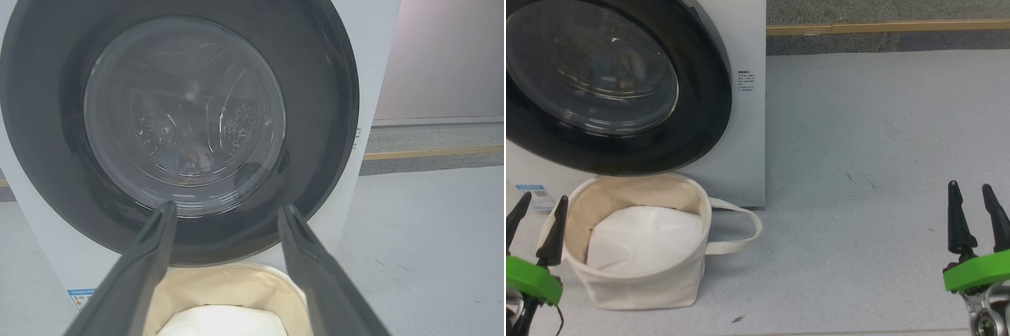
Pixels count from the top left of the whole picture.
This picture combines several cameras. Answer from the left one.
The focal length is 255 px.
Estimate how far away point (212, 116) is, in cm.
39.0
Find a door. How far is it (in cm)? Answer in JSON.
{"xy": [179, 108], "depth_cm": 38.1}
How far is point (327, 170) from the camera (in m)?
0.392
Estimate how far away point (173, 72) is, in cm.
34.8
